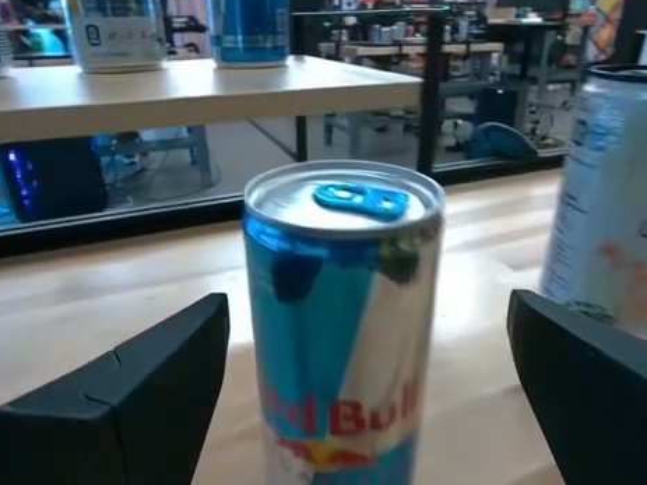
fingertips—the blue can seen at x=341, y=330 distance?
Distance from the claw tips to the blue can seen at x=341, y=330 is estimated at 0.7 cm.
